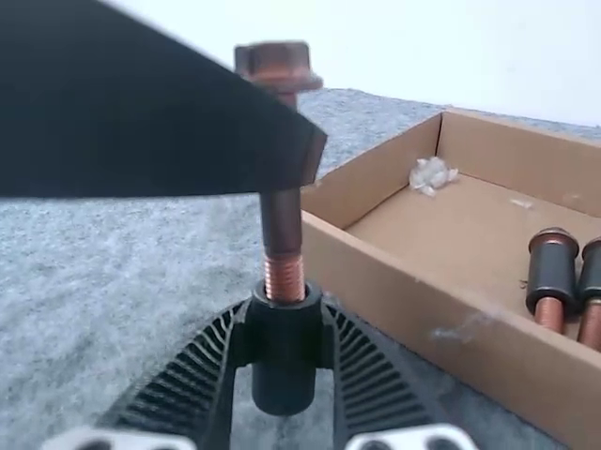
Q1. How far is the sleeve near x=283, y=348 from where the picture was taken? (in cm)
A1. Somewhere near 11.3 cm.

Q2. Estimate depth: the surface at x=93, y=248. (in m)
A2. 0.264 m.

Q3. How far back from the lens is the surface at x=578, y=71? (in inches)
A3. Depth: 13.6 in.

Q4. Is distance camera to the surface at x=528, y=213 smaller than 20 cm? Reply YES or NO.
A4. NO

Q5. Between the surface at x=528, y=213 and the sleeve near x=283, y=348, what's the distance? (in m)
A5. Around 0.211 m, point to point.

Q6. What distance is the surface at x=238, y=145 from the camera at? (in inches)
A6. 3.1 in or so.

